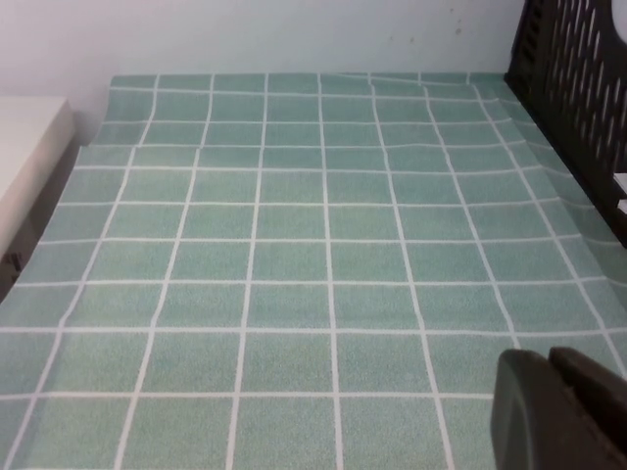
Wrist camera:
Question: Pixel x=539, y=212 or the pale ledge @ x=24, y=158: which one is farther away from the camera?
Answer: The pale ledge @ x=24, y=158.

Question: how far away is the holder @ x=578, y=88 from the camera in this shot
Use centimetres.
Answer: 45.1 centimetres.

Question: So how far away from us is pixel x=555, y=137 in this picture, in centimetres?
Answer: 48.6 centimetres.

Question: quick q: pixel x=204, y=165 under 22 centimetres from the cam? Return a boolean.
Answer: False

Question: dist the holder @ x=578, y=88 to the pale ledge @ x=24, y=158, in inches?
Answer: 17.0 inches.

